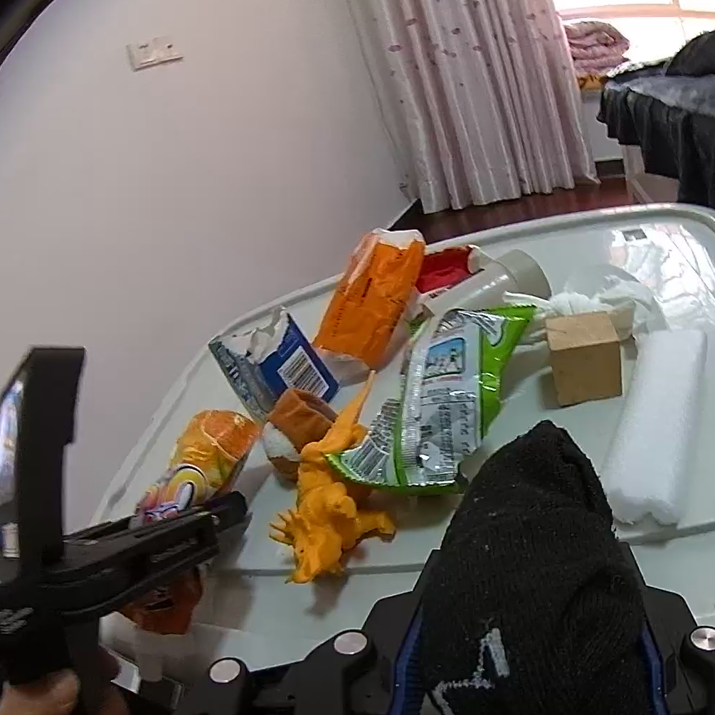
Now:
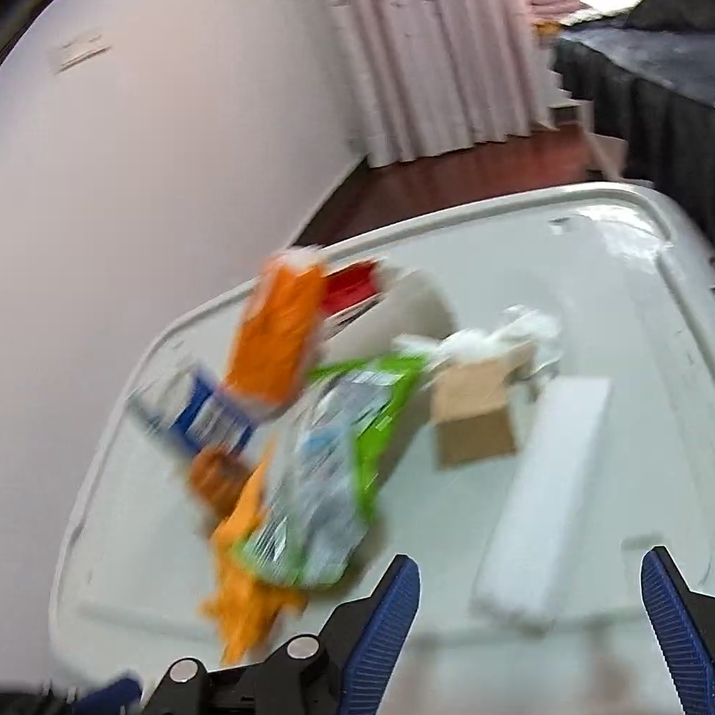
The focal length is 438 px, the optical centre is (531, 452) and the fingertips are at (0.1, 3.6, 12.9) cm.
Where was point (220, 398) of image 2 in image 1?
[309, 352]
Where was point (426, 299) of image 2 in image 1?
[527, 269]
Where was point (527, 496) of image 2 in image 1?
[644, 411]
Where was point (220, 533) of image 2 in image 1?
[308, 451]
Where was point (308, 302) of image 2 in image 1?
[407, 273]
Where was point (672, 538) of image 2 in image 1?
out of view
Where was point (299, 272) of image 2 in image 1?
[399, 246]
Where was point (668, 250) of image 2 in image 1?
out of view
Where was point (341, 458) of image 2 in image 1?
[470, 361]
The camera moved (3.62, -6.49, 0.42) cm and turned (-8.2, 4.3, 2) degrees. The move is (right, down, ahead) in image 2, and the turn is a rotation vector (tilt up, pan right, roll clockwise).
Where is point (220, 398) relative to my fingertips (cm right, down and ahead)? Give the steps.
Same point in image 1: (309, 352)
Lens distortion: significant, but it mostly cancels in the depth
With the camera's turn undone = (309, 352) rotated by (8.2, -4.3, -2) degrees = (250, 287)
Shift in y = 287 - 398 = -111 px
Pixels from centre = 287 - 452 = -165 px
Depth = (focal length * move down - pixels from centre * move ahead) / shift = (438 * (-6.49) - (-165) * 0.42) / (-111) = (-2842.62 - (-69.3)) / (-111) = -2773.32 / (-111) = 25.0 cm
Right of the camera: about -21.9 cm
Down from the camera: about -3.8 cm
Offset = (right, down, depth) - fingertips = (-21.9, -3.8, 25.0) - (0.1, 3.6, 12.9) = (-22.0, -7.4, 12.1) cm
Would closing now pinch that exact spot? no
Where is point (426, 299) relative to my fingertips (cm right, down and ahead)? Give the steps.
Same point in image 1: (527, 269)
Lens distortion: small
With the camera's turn undone = (527, 269) rotated by (8.2, -4.3, -2) degrees = (484, 190)
Shift in y = 190 - 299 = -109 px
Pixels from centre = 190 - 452 = -262 px
Depth = (focal length * move down - pixels from centre * move ahead) / shift = (438 * (-6.49) - (-262) * 0.42) / (-109) = (-2842.62 - (-110.04)) / (-109) = -2732.58 / (-109) = 25.1 cm
Right of the camera: about -6.4 cm
Down from the camera: about -9.3 cm
Offset = (right, down, depth) - fingertips = (-6.4, -9.3, 25.1) - (0.1, 3.6, 12.9) = (-6.5, -12.9, 12.2) cm
Would closing now pinch that exact spot? no
